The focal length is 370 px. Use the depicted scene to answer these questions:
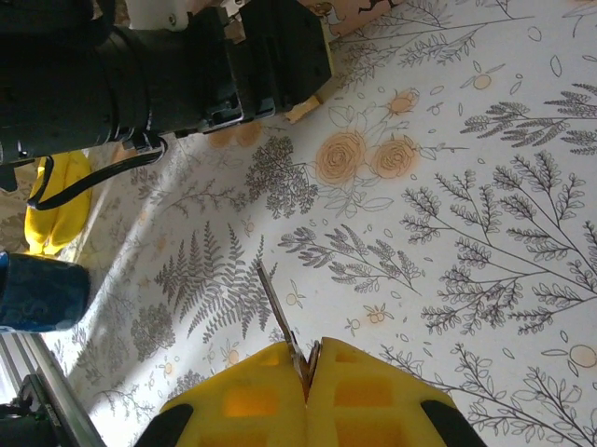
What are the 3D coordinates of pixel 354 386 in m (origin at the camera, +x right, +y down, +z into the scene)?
(0.010, 0.032, 0.071)

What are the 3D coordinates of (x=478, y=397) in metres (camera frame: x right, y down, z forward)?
(0.084, 0.082, 0.170)

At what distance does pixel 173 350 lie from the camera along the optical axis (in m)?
0.315

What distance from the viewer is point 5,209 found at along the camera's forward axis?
1.937 feet

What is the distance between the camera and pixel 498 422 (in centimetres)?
16.3

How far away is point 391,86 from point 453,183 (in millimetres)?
86

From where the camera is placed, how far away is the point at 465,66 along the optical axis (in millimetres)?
216

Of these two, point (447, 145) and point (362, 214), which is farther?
point (362, 214)

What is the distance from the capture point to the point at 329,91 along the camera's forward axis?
0.278 metres

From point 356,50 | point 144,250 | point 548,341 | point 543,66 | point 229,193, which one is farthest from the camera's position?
point 144,250

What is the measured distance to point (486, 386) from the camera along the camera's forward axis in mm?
169

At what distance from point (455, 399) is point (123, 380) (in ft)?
1.013

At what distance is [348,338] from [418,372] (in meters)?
0.045

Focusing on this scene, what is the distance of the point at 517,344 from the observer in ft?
0.545

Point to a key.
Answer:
(277,312)

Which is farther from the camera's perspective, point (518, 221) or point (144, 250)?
point (144, 250)

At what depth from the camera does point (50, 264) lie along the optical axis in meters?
0.418

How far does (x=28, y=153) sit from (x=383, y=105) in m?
0.201
